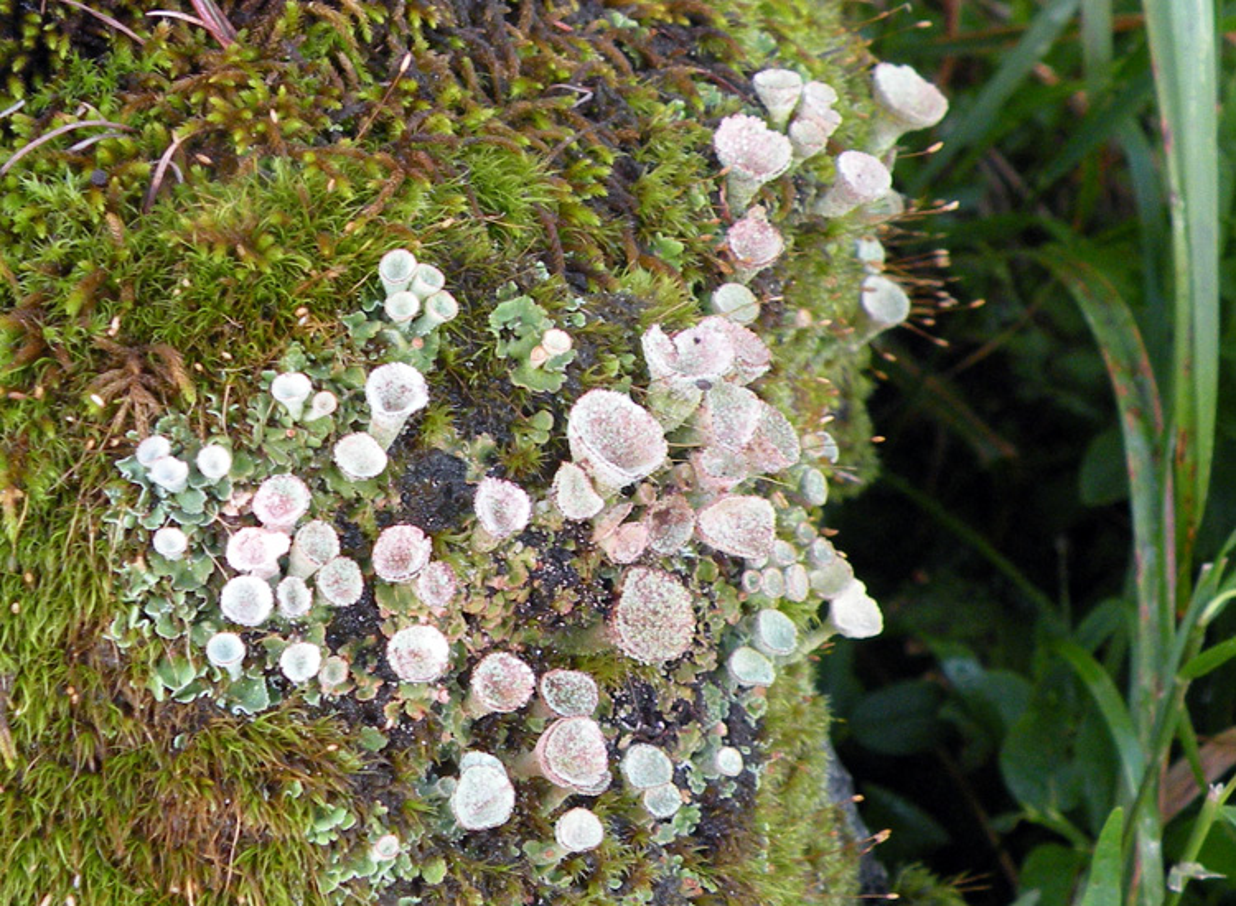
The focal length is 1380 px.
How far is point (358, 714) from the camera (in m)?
0.097
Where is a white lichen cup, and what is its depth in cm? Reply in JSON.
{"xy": [749, 157], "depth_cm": 10.9}
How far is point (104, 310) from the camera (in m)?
0.097
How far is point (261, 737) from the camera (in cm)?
9.5
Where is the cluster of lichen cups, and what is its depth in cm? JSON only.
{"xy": [842, 195], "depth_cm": 11.5}
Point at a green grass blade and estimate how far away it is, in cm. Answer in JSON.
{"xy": [1136, 442], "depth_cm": 12.8}
